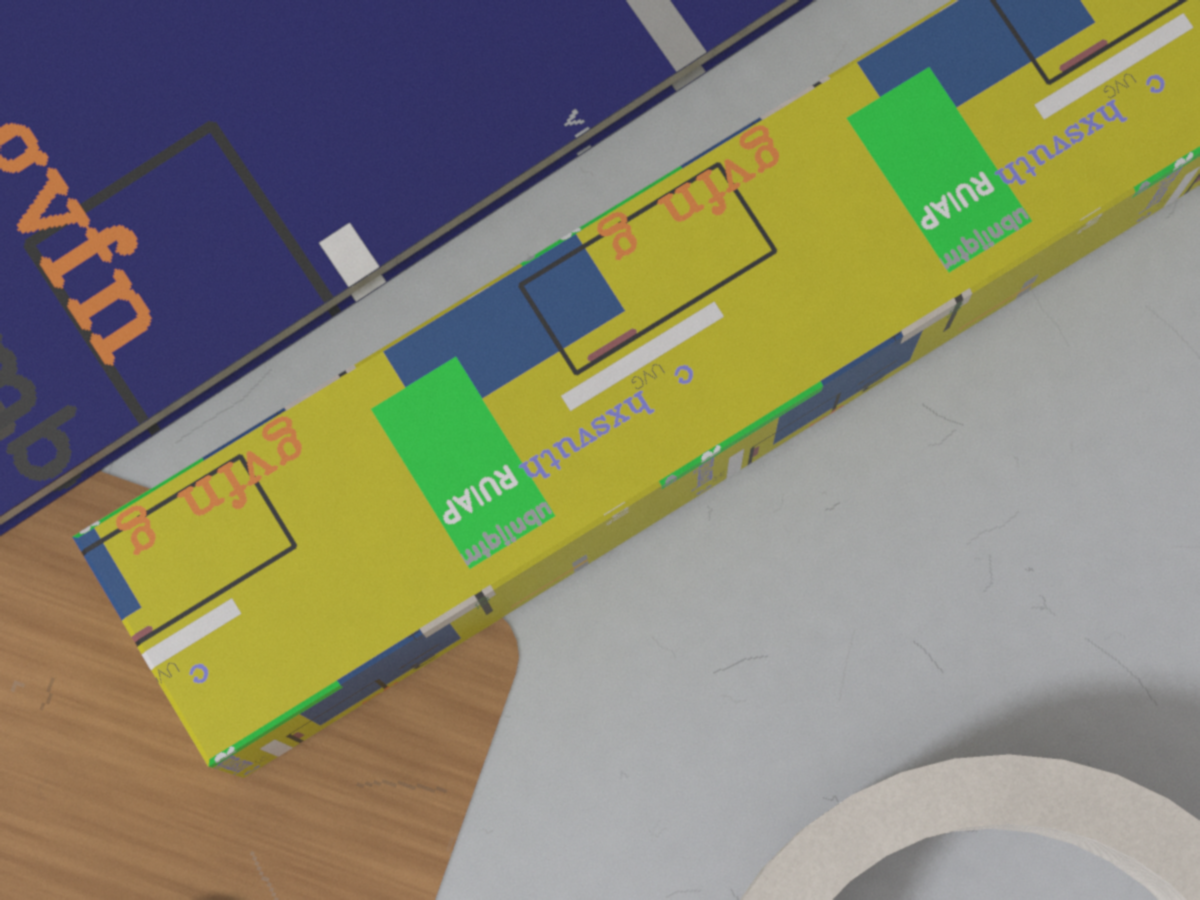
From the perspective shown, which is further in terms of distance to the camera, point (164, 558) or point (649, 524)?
point (649, 524)

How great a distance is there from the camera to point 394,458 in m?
0.421

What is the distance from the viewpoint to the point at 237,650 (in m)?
0.417

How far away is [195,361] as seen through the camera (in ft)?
1.477

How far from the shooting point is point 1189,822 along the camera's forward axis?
0.422m

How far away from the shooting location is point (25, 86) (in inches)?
18.06

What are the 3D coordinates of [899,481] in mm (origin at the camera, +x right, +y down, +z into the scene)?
(50, 5, 457)

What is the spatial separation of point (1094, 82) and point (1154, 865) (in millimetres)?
121

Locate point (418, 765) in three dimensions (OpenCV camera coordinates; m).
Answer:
(-0.030, 0.052, 0.450)

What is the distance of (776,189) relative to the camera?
42.7cm

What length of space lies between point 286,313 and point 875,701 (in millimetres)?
116

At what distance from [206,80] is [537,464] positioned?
0.093 metres

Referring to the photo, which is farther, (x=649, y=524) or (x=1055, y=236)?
(x=649, y=524)

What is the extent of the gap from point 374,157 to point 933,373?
0.100 m

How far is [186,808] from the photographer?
45.0cm

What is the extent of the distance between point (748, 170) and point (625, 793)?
10.4 centimetres

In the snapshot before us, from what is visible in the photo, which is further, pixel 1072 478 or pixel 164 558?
pixel 1072 478

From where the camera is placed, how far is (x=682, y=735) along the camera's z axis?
45.0cm

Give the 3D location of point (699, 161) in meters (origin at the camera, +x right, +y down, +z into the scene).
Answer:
(0.015, -0.045, 0.428)

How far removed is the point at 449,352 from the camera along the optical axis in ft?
1.391

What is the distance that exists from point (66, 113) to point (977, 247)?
153 mm
